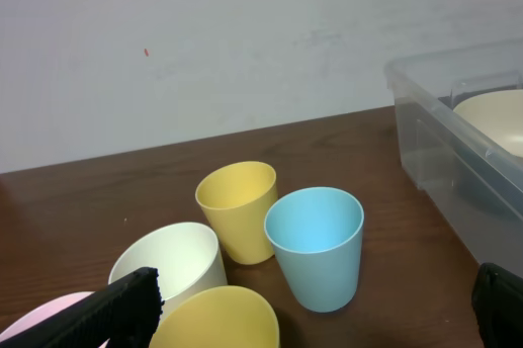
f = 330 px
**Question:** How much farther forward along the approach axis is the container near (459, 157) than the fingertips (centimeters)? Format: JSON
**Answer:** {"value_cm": 16.5}

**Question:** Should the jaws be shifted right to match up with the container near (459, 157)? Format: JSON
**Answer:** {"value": true}

